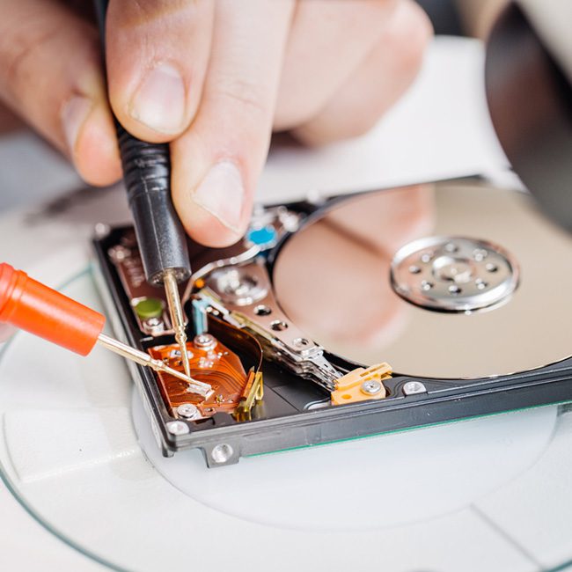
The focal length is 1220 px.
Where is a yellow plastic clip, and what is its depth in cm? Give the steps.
Location: (362, 385)
Opposite edges: (332, 398), (392, 370)
Size in pixels = sqrt((392 - 332)**2 + (398 - 370)**2) = 66 px
Physical size ~ 1.1 cm
Distance = focal length * physical size / size in pixels = 1220 * 1.1 / 66 = 20.3 cm
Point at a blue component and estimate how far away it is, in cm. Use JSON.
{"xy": [200, 315], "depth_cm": 23.3}
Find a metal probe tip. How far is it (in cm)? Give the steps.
Location: (153, 363)
Opposite edges: (98, 337), (211, 392)
Size in pixels = sqrt((211 - 98)**2 + (392 - 337)**2) = 126 px
Physical size ~ 2.2 cm
Distance = focal length * physical size / size in pixels = 1220 * 2.2 / 126 = 21.3 cm
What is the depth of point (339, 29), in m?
0.299
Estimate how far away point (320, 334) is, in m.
0.228
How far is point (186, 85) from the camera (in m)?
0.240
